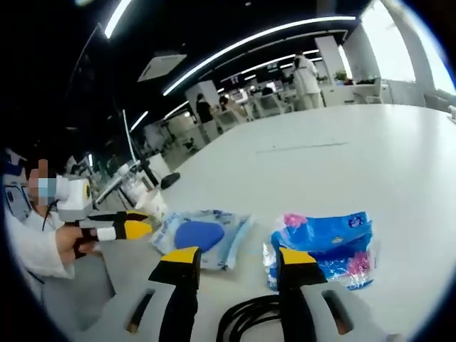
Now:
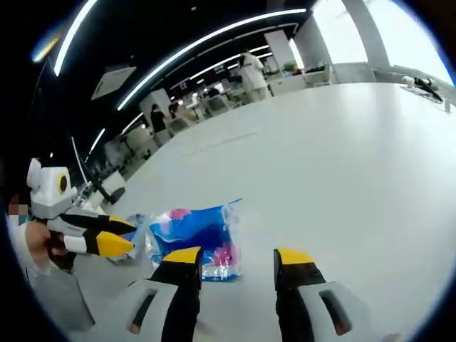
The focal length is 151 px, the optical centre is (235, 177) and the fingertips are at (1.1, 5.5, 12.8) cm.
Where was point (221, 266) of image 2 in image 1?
[356, 275]
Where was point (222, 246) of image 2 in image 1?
[354, 256]
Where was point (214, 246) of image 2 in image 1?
[347, 256]
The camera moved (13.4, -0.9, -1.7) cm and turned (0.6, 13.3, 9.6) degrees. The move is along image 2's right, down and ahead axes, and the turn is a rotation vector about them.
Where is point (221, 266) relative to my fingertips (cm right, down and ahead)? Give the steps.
Match in image 1: (356, 275)
Lens distortion: too large to triangulate
Depth by eye ≈ 13.8 cm
Right of the camera ≈ -1.4 cm
Down from the camera ≈ 9.3 cm
From the fingertips = (right, down, depth) - fingertips = (-1.4, 9.3, 13.8) - (1.1, 5.5, 12.8) = (-2.5, 3.8, 1.0) cm
Is that point where the fingertips would close? no
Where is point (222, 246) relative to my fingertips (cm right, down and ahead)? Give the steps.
Match in image 1: (354, 256)
Lens distortion: too large to triangulate
Depth by eye ≈ 15.7 cm
Right of the camera ≈ -1.4 cm
Down from the camera ≈ 7.7 cm
From the fingertips = (right, down, depth) - fingertips = (-1.4, 7.7, 15.7) - (1.1, 5.5, 12.8) = (-2.5, 2.2, 2.9) cm
Is that point where the fingertips would close? no
